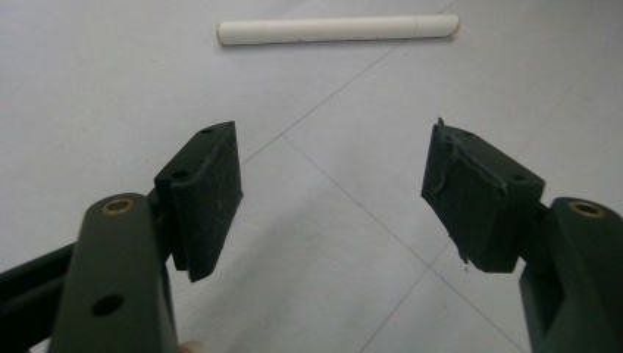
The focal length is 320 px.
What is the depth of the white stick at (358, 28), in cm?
19.0
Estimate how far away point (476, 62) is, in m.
0.191
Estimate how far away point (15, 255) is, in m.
0.129
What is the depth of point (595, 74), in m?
0.191
